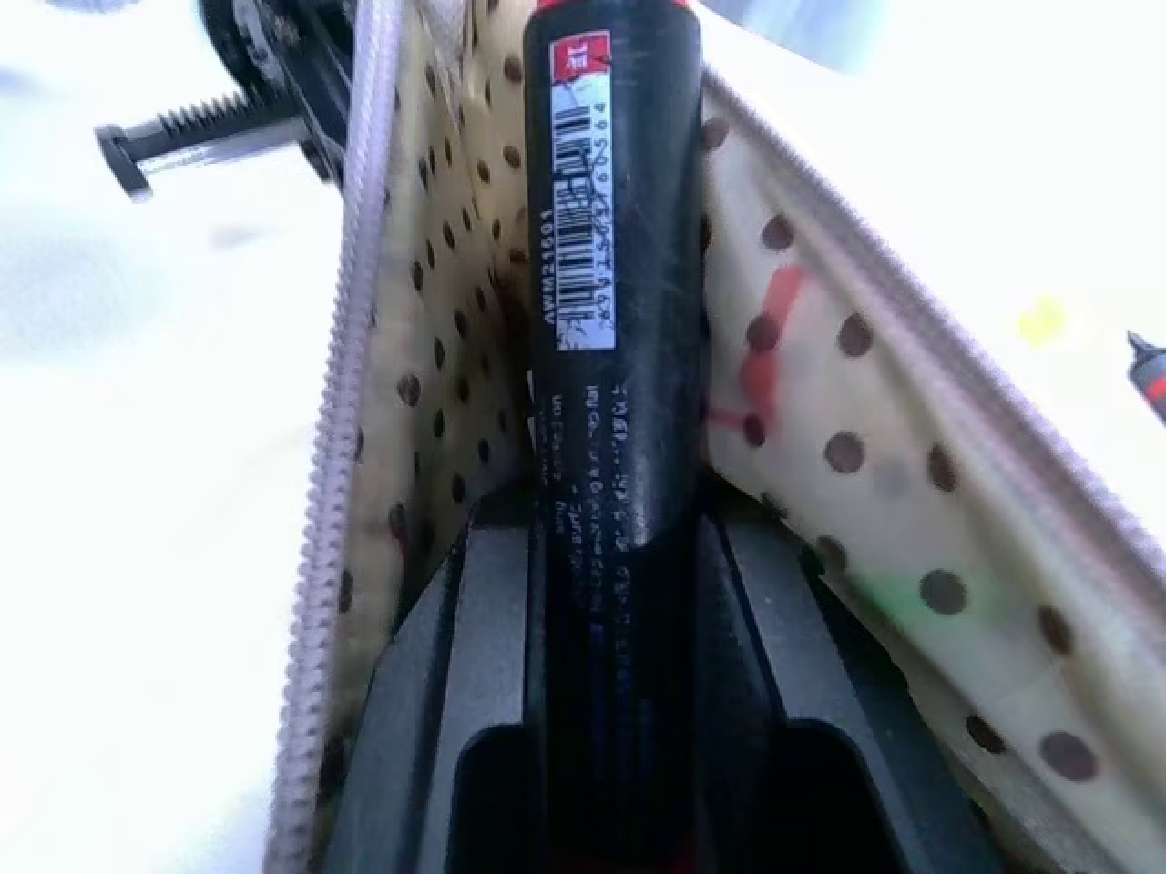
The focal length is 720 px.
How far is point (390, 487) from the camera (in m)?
0.080
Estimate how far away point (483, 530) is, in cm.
7.6
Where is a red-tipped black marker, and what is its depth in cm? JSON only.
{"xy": [613, 419], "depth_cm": 7.5}
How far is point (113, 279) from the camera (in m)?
0.225
